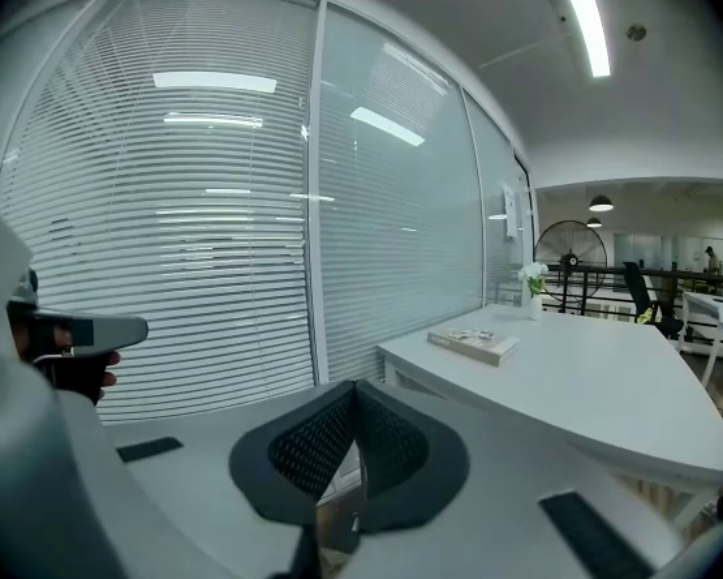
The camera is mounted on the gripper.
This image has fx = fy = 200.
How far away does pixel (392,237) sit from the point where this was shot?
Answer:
0.679 m
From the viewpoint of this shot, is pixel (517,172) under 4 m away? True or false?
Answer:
True
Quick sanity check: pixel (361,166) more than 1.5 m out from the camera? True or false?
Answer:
False
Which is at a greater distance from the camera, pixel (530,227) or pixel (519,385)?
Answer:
Pixel (530,227)
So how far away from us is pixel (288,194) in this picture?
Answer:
0.484 m
